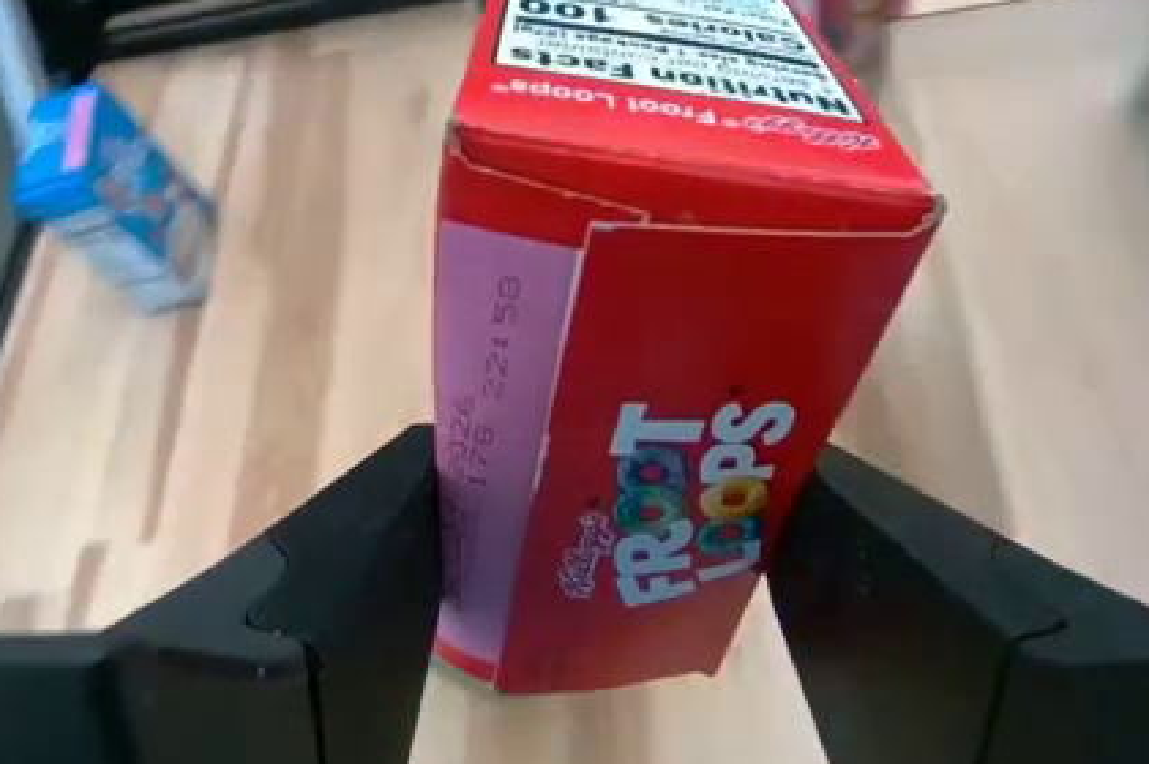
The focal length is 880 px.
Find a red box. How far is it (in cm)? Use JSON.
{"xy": [691, 208], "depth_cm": 7.2}
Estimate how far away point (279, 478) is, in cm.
47.6
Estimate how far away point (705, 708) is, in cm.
37.5
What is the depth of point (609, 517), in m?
0.092
